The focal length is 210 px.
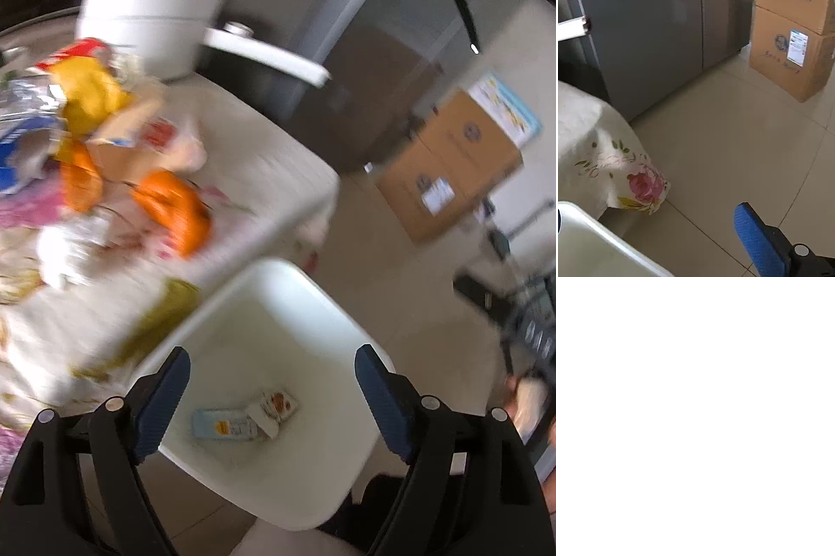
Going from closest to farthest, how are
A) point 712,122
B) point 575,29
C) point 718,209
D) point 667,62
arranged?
point 575,29 < point 718,209 < point 667,62 < point 712,122

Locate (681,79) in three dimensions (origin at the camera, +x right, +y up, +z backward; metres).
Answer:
(-0.049, 0.203, -0.728)

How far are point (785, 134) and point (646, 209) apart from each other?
0.530 m

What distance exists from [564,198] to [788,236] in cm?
51.2

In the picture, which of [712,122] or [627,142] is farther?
[712,122]

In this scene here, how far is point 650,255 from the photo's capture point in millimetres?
427

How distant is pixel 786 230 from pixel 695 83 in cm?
62.0

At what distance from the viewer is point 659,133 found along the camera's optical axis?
0.665 metres

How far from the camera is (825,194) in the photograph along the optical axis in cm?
55.8

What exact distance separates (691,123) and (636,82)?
0.736ft

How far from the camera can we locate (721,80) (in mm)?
868

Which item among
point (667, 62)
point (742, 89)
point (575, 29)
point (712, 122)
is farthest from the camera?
point (742, 89)

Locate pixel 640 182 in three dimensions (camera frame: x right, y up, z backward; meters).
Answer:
(-0.095, -0.075, -0.353)

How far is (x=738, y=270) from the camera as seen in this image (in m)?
0.421

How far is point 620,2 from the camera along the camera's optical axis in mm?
391

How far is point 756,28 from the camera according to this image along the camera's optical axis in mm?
808

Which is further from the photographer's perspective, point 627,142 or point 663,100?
point 663,100

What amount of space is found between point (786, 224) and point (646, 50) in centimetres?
58.8

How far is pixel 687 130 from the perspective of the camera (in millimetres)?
678

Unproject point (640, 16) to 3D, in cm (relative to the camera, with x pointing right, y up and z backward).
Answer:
(-12.1, 30.5, -45.7)

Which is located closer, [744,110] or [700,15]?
[700,15]

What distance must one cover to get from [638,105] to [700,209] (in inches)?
13.70

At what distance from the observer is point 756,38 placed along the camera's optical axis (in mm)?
839
